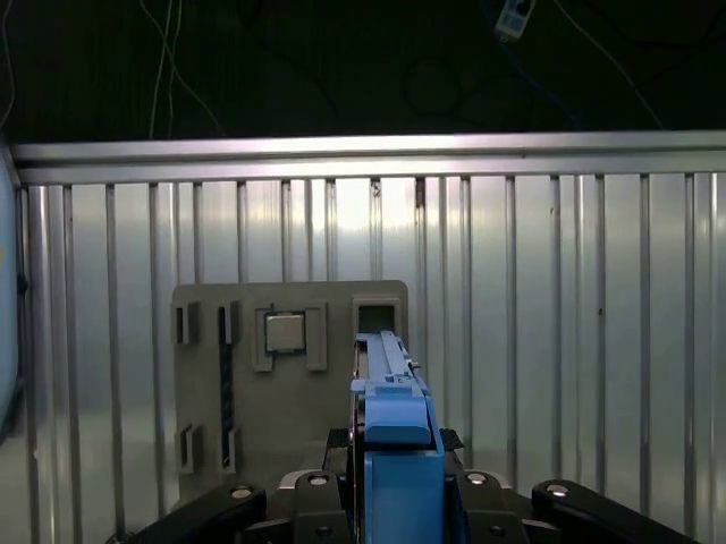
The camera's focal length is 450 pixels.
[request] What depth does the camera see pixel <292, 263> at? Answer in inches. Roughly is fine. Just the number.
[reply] 16
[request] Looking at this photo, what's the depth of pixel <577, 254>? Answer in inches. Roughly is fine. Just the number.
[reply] 16
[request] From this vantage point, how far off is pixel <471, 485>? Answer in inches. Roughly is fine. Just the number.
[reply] 4
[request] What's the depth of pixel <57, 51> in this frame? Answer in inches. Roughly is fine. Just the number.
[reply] 48
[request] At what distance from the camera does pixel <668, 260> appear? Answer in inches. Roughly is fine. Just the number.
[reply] 16
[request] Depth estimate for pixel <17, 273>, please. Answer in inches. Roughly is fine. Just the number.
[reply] 15
